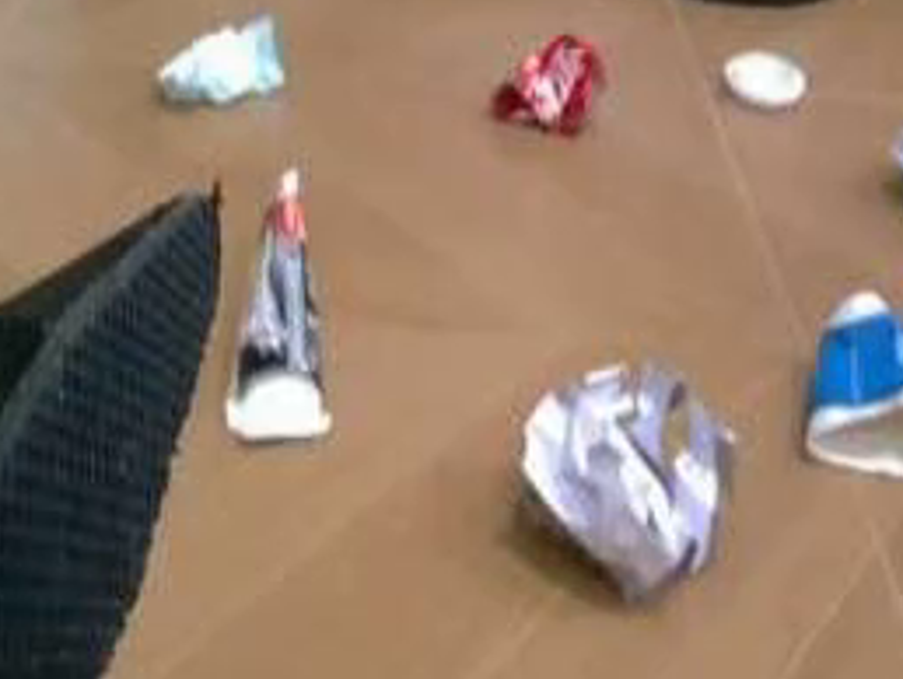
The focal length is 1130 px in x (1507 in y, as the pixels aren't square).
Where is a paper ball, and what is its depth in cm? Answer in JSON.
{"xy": [621, 470], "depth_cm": 71.8}
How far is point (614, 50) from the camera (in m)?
1.379
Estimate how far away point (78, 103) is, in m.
1.158
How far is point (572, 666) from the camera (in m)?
0.715
